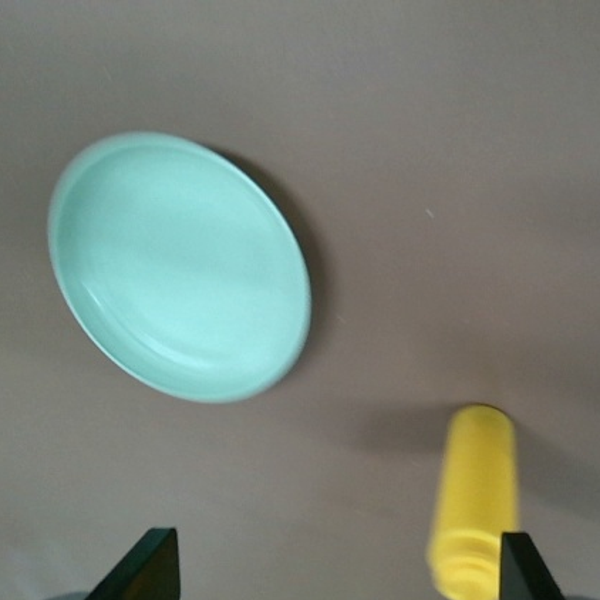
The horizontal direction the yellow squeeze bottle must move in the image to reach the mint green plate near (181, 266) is left.
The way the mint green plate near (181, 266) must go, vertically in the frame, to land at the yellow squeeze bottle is down.
